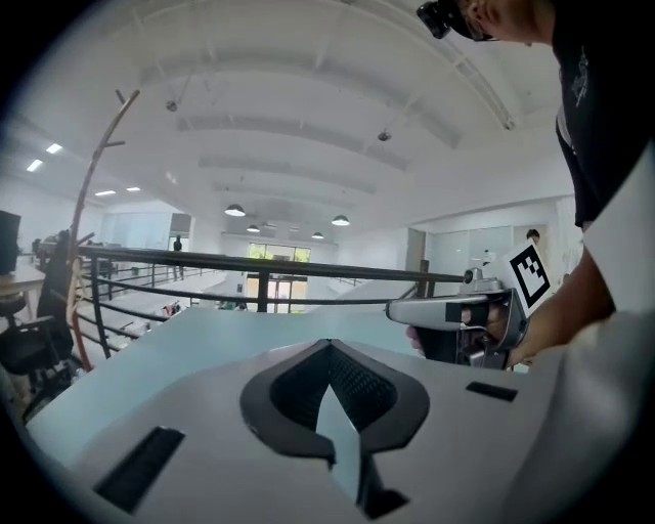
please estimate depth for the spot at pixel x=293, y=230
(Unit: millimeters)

6386 mm.

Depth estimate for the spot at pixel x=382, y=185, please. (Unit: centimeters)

440.5 cm.

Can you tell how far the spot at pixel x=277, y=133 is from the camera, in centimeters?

281.1 cm.

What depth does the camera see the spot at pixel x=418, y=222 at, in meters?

3.333 m.

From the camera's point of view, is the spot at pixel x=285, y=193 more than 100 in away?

Yes.

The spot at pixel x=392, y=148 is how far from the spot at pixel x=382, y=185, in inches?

57.8 in.

